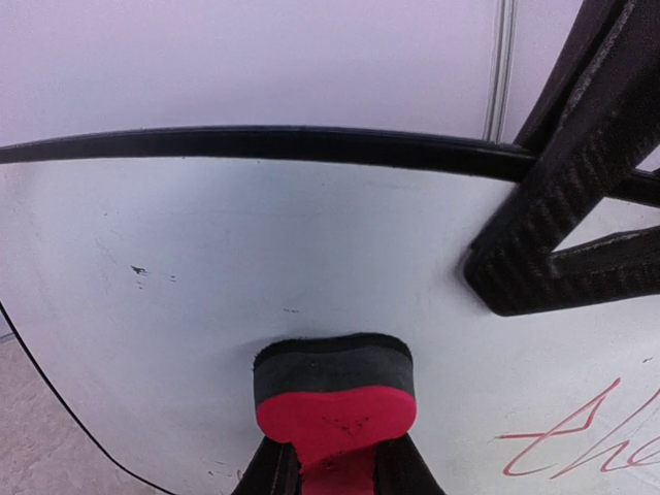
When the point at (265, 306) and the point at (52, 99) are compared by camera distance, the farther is the point at (52, 99).
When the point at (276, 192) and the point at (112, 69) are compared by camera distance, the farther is the point at (112, 69).
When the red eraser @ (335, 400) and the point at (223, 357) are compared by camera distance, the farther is the point at (223, 357).
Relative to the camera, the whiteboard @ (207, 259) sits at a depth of three inches.
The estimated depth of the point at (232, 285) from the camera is three inches.
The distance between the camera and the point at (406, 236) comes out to three inches.
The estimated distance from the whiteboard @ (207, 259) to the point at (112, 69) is sixteen inches.
